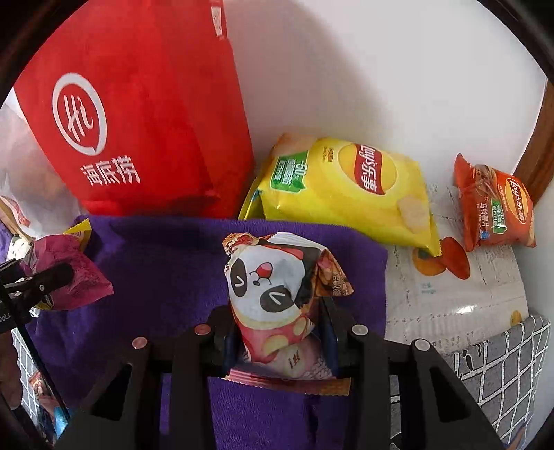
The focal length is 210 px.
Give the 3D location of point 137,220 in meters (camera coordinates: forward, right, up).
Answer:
(0.176, -0.143, 0.015)

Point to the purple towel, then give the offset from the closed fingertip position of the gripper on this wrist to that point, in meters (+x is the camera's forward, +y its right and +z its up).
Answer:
(156, 263), offset (0.050, -0.122, 0.010)

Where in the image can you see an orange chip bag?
(492, 204)

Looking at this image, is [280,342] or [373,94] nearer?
[280,342]

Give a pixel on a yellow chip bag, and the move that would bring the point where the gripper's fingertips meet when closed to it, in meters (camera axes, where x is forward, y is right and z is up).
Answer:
(350, 187), offset (0.042, 0.057, 0.077)

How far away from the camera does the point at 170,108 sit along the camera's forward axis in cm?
9.3

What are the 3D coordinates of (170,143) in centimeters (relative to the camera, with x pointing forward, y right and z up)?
(11.4, -7.1, 5.9)

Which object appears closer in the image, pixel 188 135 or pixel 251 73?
pixel 188 135

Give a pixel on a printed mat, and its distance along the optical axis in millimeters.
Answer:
(450, 291), 153 millimeters

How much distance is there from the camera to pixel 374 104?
18.6 cm

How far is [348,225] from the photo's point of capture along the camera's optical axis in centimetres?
16.6

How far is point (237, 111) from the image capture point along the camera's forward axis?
17.6cm

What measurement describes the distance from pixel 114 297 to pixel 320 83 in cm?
30.5

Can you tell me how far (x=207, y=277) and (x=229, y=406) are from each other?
10.6 cm

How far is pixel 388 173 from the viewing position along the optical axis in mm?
180

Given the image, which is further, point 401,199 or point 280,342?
point 401,199

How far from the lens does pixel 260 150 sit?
245mm

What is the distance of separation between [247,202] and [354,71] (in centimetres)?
17.5

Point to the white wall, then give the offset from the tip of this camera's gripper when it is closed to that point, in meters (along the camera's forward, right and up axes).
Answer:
(381, 69), offset (0.023, 0.102, 0.208)

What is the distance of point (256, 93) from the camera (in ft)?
0.629

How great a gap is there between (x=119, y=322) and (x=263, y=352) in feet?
0.558

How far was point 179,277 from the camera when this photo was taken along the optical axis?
171 mm

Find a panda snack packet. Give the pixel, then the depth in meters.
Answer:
(274, 291), 0.076 meters
